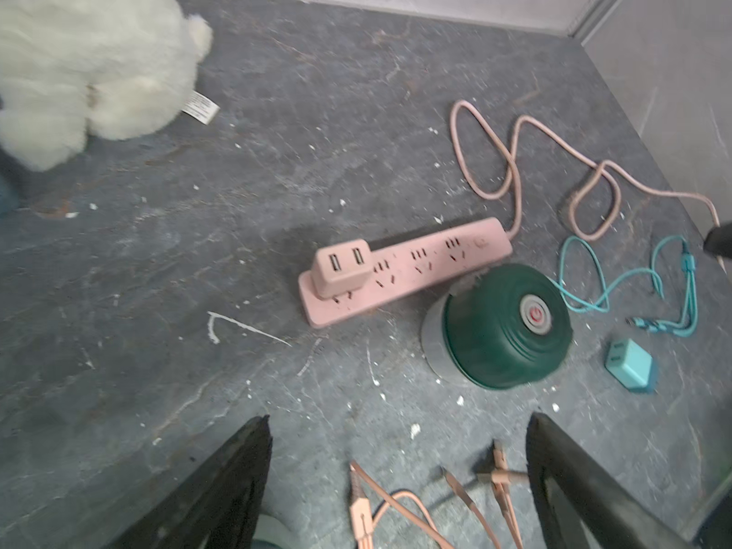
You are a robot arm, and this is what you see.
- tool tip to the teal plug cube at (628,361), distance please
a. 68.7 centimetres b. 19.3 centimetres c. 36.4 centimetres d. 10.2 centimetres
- c
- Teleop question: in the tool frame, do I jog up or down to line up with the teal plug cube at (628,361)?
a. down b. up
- a
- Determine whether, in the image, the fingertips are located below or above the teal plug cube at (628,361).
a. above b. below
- b
